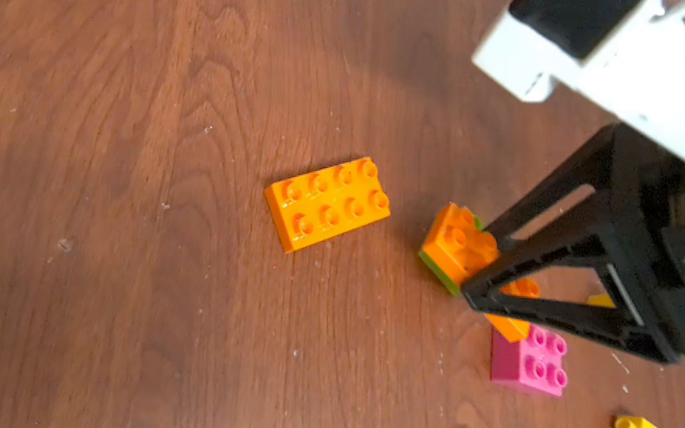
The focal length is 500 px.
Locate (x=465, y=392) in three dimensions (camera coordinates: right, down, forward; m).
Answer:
(0.062, 0.089, 0.282)

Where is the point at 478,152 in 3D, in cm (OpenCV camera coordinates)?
(8.3, -3.6, 33.6)

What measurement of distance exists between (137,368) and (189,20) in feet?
0.526

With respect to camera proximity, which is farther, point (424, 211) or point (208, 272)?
point (424, 211)

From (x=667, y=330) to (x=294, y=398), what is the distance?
0.148 meters

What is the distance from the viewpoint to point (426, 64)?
1.087ft

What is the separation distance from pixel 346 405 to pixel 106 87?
0.179m

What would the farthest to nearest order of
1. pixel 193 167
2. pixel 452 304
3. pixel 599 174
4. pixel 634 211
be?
pixel 452 304
pixel 599 174
pixel 193 167
pixel 634 211

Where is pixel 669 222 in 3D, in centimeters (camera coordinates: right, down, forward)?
(11.4, 0.3, 20.2)

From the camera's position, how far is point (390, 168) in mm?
293

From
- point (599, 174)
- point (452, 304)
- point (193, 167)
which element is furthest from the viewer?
point (452, 304)

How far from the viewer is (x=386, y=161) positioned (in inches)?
11.53

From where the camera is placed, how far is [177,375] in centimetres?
20.1

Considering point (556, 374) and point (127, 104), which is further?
point (556, 374)

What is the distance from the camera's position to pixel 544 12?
193 mm

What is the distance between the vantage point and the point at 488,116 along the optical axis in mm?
351

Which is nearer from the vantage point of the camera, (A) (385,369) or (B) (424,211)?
(A) (385,369)

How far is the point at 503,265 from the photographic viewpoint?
249mm

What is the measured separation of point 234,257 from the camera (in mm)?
228

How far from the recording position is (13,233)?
177mm

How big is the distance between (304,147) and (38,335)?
15.1cm

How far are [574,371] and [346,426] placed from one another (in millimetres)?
164

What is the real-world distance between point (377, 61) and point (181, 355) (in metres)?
0.198
